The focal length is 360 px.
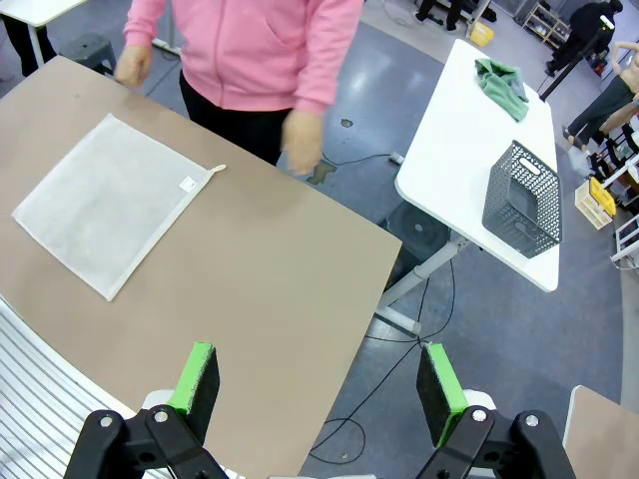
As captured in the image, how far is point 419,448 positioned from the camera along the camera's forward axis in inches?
57.44

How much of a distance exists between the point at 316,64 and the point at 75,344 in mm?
696

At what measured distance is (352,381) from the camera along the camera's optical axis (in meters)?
1.53

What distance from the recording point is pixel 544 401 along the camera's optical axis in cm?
172.5

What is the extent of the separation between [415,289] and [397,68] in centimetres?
195.2

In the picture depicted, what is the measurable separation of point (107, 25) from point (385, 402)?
129.45 inches

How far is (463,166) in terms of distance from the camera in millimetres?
1032

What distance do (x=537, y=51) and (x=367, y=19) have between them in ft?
10.06

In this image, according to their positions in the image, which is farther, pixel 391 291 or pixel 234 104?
pixel 391 291

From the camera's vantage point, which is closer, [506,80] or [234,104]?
[234,104]

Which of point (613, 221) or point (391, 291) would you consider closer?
point (391, 291)

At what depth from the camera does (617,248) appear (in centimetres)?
258.9

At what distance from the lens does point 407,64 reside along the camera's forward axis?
9.241ft

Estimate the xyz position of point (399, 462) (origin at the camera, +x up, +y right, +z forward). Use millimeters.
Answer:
(-979, 355, 1413)

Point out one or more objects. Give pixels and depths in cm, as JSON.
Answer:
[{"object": "separate white table", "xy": [459, 151], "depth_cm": 105.7}]

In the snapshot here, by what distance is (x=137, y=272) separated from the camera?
2.060 ft

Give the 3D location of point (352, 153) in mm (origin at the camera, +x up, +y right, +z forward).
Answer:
(565, 190, 2138)

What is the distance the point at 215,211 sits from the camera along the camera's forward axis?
730 millimetres
